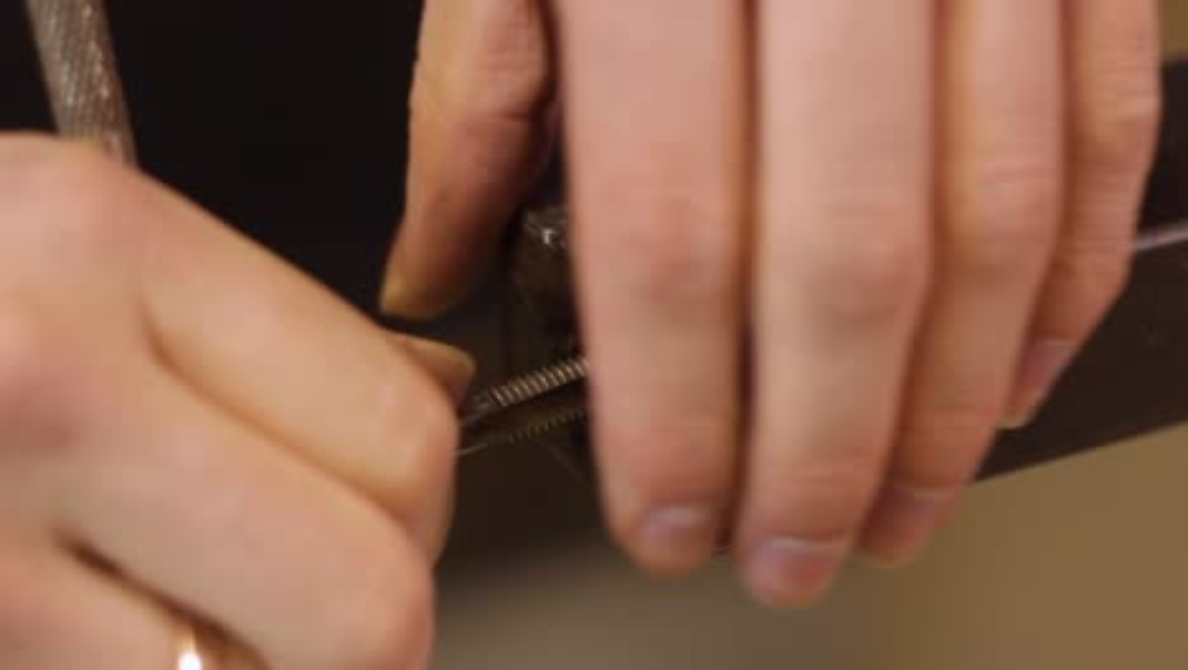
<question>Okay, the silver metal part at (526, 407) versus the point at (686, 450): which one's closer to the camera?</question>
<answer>The point at (686, 450).</answer>
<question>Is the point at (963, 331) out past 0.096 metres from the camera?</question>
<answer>Yes.</answer>
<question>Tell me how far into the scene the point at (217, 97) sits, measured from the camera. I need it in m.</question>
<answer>Roughly 0.345 metres.</answer>
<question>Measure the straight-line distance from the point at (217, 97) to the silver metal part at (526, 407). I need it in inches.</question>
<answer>Roughly 3.6 inches.</answer>
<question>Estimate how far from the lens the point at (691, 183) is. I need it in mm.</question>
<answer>Roughly 221 millimetres.</answer>
